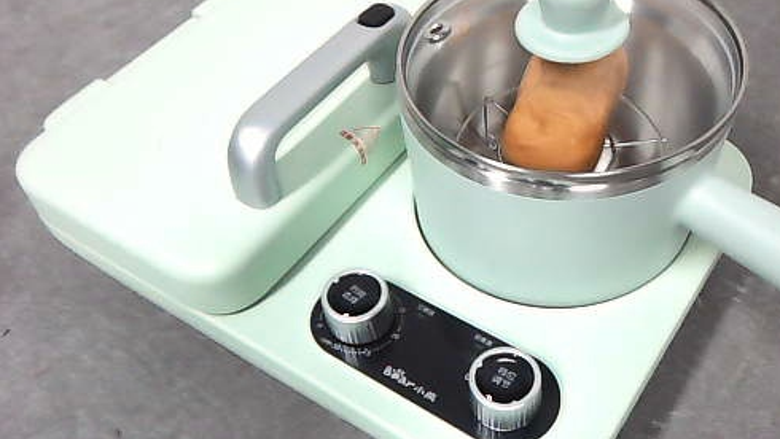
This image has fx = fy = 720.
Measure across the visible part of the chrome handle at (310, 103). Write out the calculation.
Real size: about 13.5 cm
Edge pixels: (232, 187), (401, 6)
Apparent size = sqrt((401 - 232)^2 + (187 - 6)^2) = 248 px
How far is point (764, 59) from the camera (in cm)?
54.2
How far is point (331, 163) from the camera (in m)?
0.379
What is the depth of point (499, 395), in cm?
31.3
